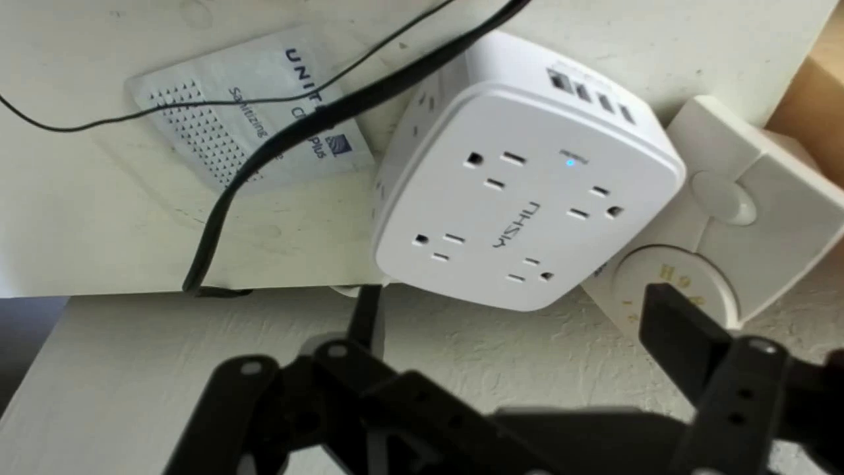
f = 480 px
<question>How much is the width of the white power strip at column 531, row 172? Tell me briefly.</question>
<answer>It's about 10.4cm across.</answer>
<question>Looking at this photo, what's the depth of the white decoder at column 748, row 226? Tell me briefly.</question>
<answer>17.5cm.</answer>
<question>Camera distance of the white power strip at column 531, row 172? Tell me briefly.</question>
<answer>17.0cm.</answer>
